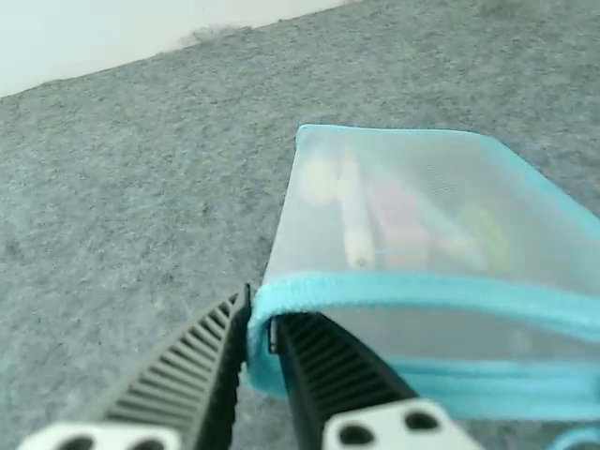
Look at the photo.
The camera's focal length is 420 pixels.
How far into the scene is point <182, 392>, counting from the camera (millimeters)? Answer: About 83mm
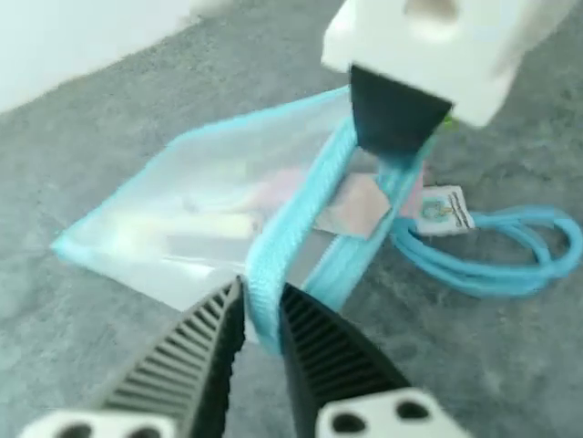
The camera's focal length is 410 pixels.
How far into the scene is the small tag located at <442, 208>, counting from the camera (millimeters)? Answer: About 225mm
